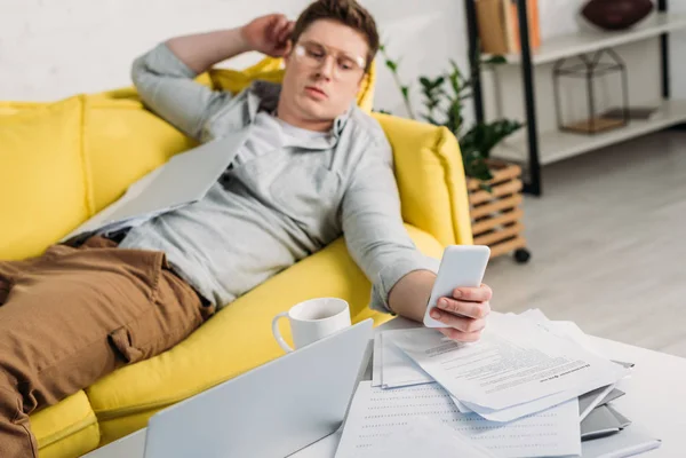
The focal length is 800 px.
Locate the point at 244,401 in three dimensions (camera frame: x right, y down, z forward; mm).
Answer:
(-108, 188, 880)

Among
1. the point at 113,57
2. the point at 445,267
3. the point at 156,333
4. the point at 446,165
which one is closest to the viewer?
the point at 445,267

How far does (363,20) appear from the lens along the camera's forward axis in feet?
6.08

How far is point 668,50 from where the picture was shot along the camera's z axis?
4062 millimetres

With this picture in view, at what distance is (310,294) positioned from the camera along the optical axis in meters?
1.62

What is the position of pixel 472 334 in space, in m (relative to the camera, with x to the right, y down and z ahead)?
(0.18, 0.15, 1.14)

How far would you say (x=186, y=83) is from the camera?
208cm

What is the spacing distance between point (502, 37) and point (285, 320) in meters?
2.16

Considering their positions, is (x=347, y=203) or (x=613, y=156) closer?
(x=347, y=203)

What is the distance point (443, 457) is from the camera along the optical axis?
90cm

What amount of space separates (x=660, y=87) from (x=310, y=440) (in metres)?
3.67

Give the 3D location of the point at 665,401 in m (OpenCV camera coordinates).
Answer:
(0.40, 0.22, 1.00)

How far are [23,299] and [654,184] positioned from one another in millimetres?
2655

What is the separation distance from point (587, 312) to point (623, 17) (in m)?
1.83

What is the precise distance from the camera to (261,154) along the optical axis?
1.86m

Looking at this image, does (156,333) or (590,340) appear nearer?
(590,340)

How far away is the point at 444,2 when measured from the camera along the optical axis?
345 centimetres

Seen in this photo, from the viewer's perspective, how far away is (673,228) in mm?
2795

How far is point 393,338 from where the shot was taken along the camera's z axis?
3.97 feet

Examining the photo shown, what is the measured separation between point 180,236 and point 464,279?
2.63 ft

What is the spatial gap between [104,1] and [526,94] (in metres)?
1.65

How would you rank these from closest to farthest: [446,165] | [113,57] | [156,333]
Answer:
[156,333] → [446,165] → [113,57]
